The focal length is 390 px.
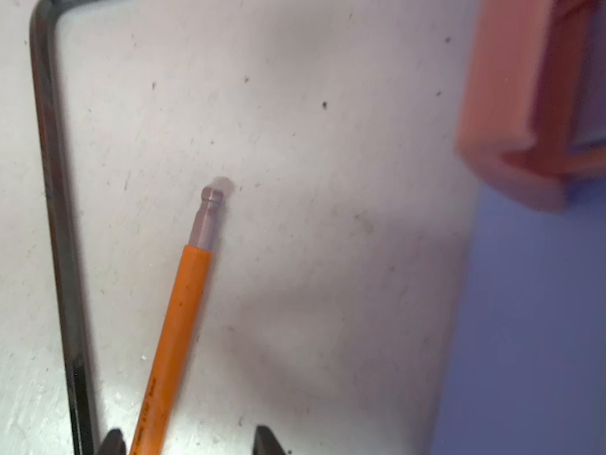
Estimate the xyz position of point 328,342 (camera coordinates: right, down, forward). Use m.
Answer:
(0.007, 0.038, 0.143)

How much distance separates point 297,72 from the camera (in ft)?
0.489

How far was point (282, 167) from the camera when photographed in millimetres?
146

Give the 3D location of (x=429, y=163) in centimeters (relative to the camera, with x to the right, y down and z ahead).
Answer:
(4.0, -2.0, 15.3)

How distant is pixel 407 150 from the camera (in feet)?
0.500

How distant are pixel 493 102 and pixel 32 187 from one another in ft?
0.480

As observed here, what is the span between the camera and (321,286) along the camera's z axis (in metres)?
0.144

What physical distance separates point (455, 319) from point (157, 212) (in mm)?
108

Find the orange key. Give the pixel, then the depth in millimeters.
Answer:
(177,315), 128 millimeters

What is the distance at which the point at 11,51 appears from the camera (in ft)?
0.436

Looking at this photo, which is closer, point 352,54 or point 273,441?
point 273,441

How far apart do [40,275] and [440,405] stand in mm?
149

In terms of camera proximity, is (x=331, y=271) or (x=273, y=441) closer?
(x=273, y=441)

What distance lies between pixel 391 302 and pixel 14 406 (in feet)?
0.476

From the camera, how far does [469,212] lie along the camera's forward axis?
0.154 meters

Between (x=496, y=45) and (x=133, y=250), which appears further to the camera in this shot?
(x=133, y=250)

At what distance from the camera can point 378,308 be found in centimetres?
14.7

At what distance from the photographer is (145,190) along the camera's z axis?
0.137 m
